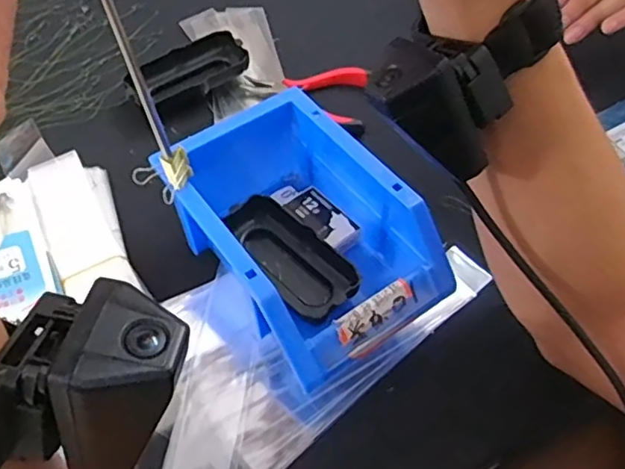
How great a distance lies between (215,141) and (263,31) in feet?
0.759

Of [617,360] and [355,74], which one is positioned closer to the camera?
[617,360]

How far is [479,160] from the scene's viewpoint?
26.7 cm

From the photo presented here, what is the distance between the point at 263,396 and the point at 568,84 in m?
0.262

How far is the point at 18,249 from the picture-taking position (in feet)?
1.295

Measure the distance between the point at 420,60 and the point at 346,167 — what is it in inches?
7.30

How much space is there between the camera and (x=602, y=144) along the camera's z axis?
0.999 ft

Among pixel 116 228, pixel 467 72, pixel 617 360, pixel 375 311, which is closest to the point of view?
pixel 467 72

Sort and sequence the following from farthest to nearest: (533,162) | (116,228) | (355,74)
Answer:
1. (355,74)
2. (116,228)
3. (533,162)

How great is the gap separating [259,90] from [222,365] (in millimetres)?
271

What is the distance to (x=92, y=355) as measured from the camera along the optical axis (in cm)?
14.1

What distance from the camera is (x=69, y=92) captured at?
0.551 m

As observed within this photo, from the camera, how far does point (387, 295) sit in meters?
0.375

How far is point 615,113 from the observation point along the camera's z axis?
55.3 cm

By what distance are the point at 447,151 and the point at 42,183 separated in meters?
0.342

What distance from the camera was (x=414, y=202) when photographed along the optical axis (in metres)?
0.375

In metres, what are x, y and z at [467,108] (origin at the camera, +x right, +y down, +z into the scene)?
(0.066, -0.053, 0.249)

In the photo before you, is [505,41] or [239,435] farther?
[239,435]

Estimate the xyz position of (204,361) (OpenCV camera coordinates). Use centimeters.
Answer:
(-7.4, 8.7, 40.0)

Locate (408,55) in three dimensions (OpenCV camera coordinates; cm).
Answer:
(3.9, -7.4, 24.3)

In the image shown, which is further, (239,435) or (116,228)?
(116,228)

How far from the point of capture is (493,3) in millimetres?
245

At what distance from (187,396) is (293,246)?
12.9cm
